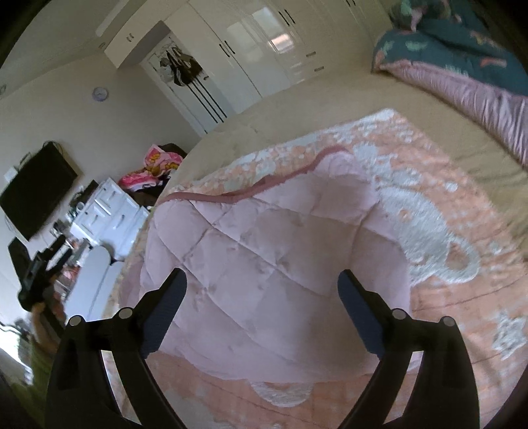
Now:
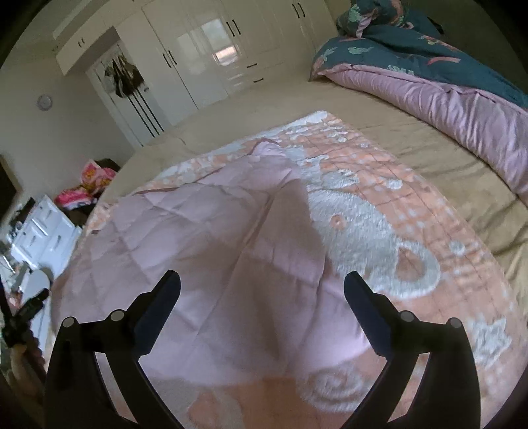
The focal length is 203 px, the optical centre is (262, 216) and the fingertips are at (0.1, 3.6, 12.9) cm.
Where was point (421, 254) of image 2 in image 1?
[466, 249]
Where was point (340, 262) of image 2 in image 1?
[405, 249]
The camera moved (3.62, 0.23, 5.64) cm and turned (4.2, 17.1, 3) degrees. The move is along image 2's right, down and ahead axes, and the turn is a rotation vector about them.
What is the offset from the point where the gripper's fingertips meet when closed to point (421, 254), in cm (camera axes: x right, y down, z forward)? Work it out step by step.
Match in image 1: (466, 249)
Lens distortion: too large to triangulate
Depth by eye ≈ 17.2 cm
Right of the camera ≈ 17.7 cm
Down from the camera ≈ 4.2 cm
Offset = (right, down, depth) - fingertips = (17.7, 4.2, 17.2) - (0.1, 3.6, 12.9) = (17.6, 0.6, 4.3) cm
If I closed now, would that point be between the fingertips? no
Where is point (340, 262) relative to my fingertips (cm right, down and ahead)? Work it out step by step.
Match in image 1: (405, 249)
Lens distortion: too large to triangulate
Depth by eye ≈ 21.2 cm
Right of the camera ≈ 8.7 cm
Down from the camera ≈ 5.1 cm
Offset = (right, down, depth) - fingertips = (8.7, 5.1, 21.2) - (0.1, 3.6, 12.9) = (8.6, 1.5, 8.3) cm
If I closed now, would that point be between the fingertips? no
